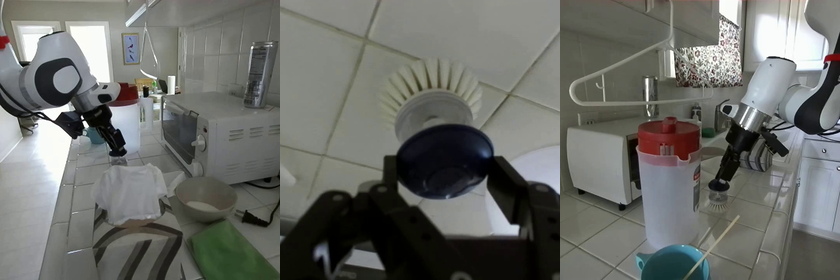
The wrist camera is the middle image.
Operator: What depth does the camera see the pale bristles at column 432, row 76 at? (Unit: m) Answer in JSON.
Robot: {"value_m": 0.187}
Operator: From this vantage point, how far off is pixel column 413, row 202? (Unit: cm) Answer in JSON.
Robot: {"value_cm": 30.1}
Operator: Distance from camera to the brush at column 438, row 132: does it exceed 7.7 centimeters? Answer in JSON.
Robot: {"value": true}
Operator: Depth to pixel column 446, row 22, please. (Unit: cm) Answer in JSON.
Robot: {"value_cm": 17.4}
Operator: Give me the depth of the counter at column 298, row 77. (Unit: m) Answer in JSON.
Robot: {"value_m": 0.188}
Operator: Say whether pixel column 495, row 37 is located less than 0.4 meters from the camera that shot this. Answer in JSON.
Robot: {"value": true}
